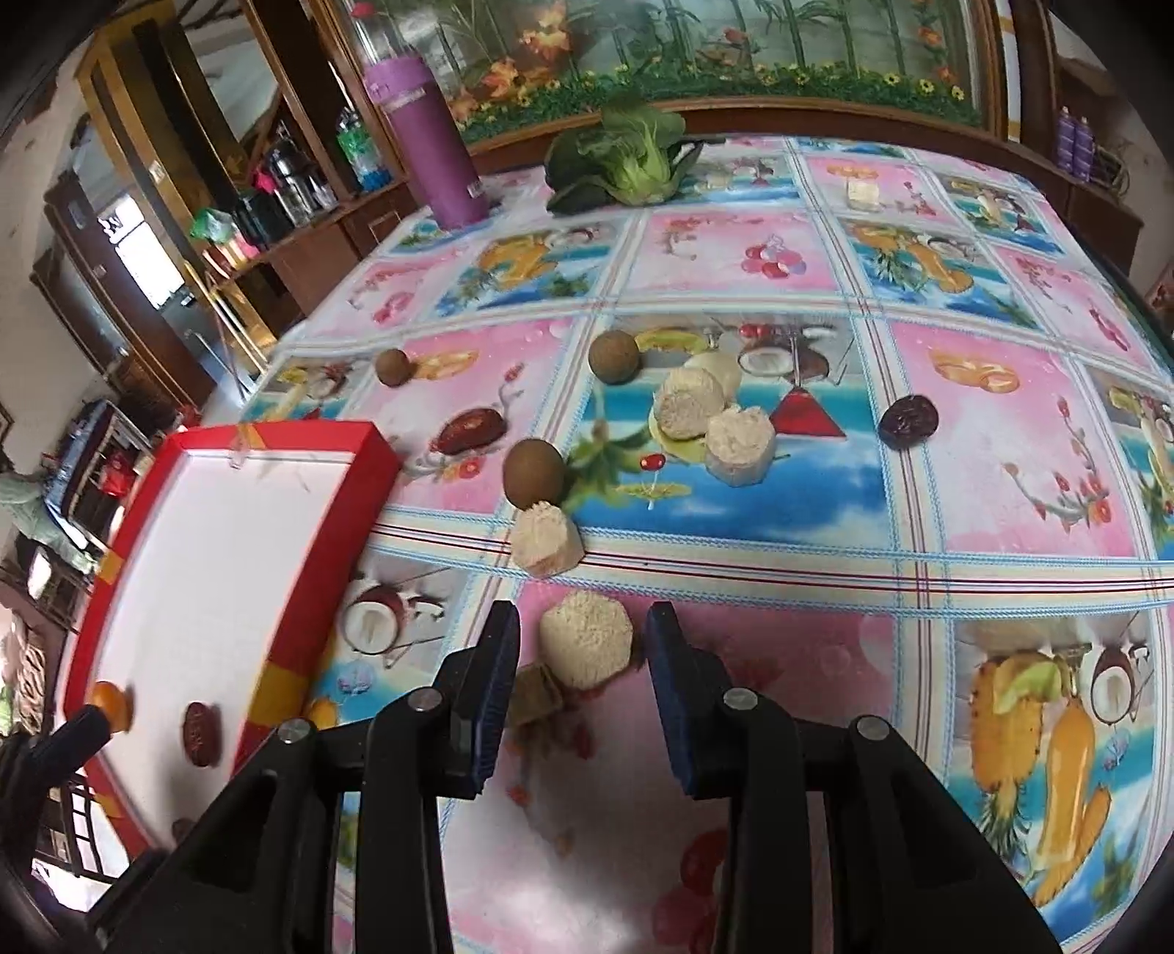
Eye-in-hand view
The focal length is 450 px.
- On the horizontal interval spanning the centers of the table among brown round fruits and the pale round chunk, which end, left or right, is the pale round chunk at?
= left
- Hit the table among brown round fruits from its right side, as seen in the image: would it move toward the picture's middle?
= yes
